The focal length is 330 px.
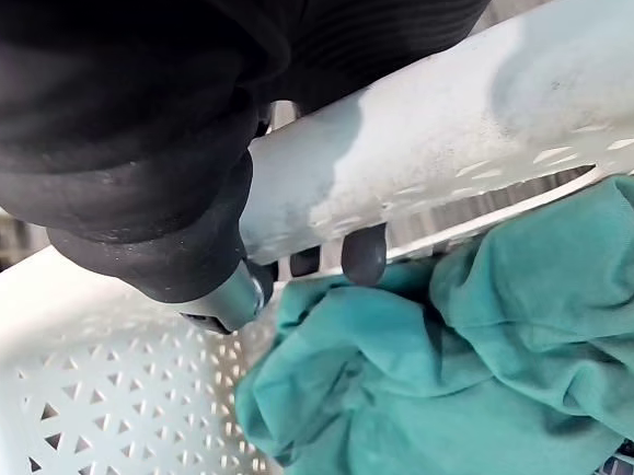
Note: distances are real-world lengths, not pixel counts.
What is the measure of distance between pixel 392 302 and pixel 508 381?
51 mm

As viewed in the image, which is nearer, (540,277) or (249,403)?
(540,277)

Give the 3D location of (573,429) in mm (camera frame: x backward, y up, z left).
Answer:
(-122, -72, -95)

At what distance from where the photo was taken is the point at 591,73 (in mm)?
71

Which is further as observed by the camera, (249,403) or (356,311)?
(249,403)

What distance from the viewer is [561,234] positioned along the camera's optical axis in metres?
0.113

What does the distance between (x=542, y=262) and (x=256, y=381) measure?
14.2 centimetres

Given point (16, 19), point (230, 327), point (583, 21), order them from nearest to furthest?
point (16, 19) < point (583, 21) < point (230, 327)

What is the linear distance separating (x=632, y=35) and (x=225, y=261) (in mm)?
98

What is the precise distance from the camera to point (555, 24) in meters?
0.071

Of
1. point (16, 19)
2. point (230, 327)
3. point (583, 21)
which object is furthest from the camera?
point (230, 327)

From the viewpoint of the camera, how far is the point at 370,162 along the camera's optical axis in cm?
8.3

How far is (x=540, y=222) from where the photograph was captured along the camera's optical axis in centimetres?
11.7

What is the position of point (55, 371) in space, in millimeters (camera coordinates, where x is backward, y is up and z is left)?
(-137, -57, 111)

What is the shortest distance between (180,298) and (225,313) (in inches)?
0.68

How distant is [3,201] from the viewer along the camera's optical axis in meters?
0.052

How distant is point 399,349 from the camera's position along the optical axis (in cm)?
13.9

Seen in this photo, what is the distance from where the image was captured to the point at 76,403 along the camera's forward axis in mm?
144

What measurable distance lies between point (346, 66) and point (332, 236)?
0.157 ft

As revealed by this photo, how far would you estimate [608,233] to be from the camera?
0.104m

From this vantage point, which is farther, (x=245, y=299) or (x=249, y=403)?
(x=249, y=403)

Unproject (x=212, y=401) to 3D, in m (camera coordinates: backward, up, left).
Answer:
(-0.214, -0.107, 0.068)

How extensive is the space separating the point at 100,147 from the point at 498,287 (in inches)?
5.26
